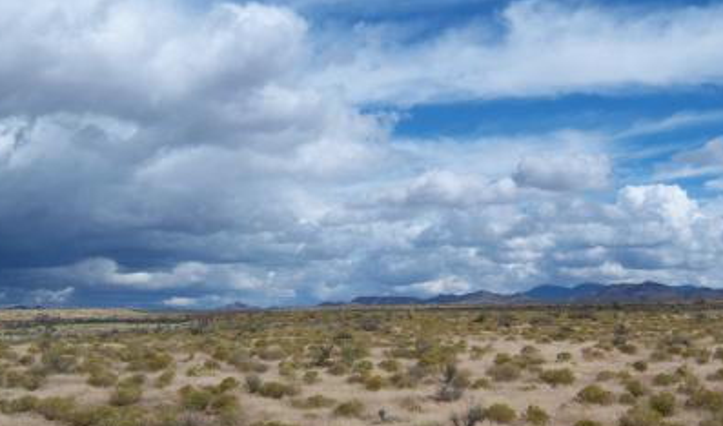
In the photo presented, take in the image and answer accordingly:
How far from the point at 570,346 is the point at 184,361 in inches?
731

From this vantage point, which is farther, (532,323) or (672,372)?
(532,323)

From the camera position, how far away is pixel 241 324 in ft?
233

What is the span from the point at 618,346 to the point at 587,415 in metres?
19.8

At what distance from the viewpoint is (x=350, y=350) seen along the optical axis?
38.7 meters

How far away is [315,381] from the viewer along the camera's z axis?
30029 mm

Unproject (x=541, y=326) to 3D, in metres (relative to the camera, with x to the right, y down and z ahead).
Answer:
(12.35, 7.81, 59.17)

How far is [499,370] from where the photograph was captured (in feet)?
99.4

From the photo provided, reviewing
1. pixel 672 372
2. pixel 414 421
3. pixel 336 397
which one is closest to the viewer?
pixel 414 421

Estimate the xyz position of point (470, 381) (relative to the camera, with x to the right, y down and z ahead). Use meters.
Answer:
(3.68, 5.69, 29.15)

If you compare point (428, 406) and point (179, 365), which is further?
point (179, 365)

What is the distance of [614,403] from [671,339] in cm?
2046

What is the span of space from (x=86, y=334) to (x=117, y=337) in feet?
28.5

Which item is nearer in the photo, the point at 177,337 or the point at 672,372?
the point at 672,372

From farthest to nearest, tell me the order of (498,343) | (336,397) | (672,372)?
1. (498,343)
2. (672,372)
3. (336,397)

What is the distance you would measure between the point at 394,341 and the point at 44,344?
61.7 ft

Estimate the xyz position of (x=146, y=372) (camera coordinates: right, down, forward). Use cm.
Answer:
(-839, 623, 3343)

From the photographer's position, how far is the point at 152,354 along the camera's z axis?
38.6m

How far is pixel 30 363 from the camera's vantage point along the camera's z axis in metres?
37.1

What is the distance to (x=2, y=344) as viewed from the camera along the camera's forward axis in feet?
148

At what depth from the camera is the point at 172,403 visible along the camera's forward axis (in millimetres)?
25281

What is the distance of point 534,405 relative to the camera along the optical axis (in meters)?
23.8

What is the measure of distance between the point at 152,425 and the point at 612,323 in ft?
154
